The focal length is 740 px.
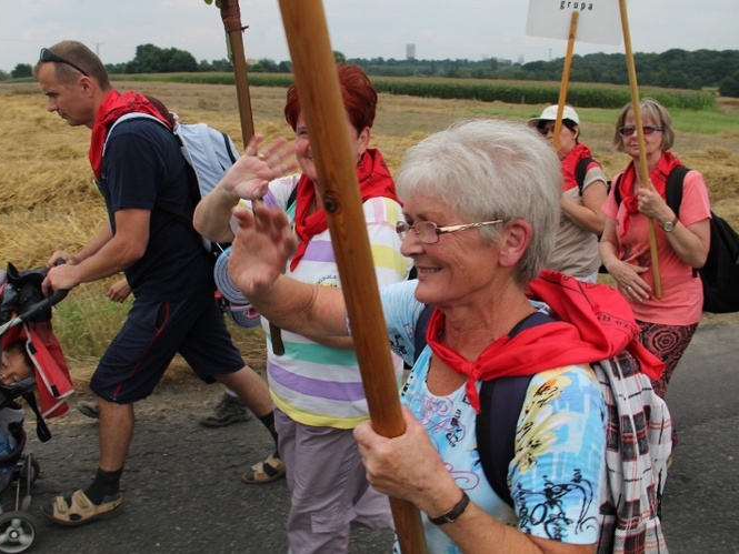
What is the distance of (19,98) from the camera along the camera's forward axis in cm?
2456

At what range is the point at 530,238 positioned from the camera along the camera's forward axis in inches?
57.6

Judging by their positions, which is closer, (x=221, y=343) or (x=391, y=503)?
(x=391, y=503)

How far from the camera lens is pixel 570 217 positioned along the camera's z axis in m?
3.78

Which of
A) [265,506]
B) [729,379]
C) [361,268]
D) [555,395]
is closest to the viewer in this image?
[361,268]

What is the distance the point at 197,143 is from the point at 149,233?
0.43m

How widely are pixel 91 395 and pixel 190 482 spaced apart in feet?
3.44

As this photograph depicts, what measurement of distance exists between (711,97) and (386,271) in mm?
53032

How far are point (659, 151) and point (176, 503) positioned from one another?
8.99 feet

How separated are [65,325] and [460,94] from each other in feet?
182

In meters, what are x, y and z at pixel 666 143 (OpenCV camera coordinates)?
(1.38, -0.62, 3.47)

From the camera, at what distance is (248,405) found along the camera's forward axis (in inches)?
140

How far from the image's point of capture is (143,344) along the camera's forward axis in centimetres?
306

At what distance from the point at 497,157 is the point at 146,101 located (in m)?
2.10

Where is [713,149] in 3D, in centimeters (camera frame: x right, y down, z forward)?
(673, -250, 1457)

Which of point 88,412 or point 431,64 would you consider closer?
point 88,412

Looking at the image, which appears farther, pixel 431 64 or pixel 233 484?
pixel 431 64

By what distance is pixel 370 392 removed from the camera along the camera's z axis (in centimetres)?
116

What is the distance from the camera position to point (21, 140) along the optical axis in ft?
46.4

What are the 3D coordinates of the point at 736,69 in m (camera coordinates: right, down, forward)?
(28.04, -15.89, 57.07)

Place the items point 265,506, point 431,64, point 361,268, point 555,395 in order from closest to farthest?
point 361,268
point 555,395
point 265,506
point 431,64

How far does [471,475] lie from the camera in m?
1.41

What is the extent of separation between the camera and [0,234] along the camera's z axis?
23.8 ft
